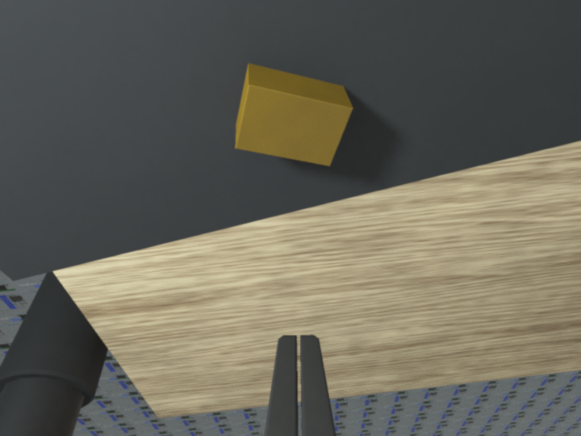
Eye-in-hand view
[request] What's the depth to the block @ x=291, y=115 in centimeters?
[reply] 19.5 cm
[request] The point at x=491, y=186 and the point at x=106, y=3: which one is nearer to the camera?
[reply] the point at x=106, y=3
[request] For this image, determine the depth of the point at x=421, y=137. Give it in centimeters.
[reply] 24.3 cm
